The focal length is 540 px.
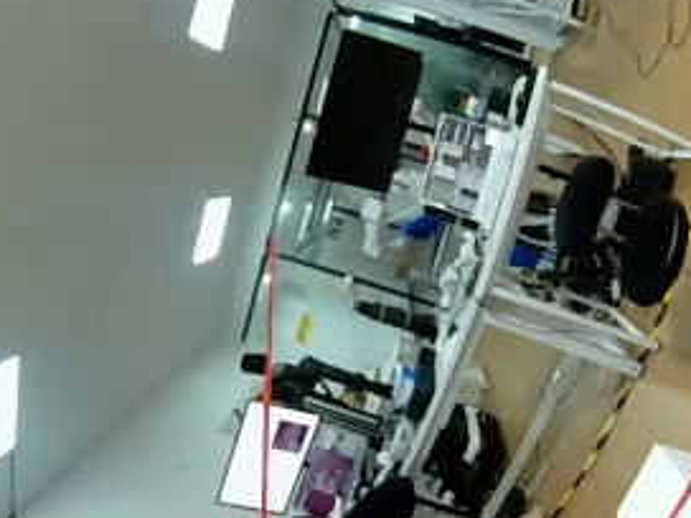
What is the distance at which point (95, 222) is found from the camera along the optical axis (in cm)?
279.3

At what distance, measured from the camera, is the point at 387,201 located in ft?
10.311

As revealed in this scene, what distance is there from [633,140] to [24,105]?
8.418ft

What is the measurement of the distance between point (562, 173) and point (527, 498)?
154.2 cm

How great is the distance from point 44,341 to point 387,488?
6.649 ft

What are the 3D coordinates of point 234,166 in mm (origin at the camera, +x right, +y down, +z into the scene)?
(-997, -859, 4800)

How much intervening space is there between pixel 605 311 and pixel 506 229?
0.853m

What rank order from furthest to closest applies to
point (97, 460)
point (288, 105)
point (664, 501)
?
1. point (288, 105)
2. point (97, 460)
3. point (664, 501)

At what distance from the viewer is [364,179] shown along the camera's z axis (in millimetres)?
2190

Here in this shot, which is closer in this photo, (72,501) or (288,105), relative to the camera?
(72,501)

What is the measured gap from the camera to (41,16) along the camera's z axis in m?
1.800

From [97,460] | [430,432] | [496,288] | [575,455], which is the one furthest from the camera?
[97,460]

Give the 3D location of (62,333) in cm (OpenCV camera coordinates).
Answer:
(-161.8, 41.9, 275.2)

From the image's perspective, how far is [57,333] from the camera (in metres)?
2.707

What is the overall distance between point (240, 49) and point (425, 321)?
3032 mm

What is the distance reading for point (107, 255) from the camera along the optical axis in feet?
10.034

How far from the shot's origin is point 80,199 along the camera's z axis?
2.571 m

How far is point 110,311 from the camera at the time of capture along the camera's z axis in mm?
3289

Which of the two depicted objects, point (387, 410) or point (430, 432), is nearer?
point (430, 432)

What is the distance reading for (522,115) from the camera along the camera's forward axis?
177.5 centimetres

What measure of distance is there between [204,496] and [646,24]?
420.2 cm

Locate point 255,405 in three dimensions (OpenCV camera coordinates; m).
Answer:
(-0.407, 0.671, 2.377)
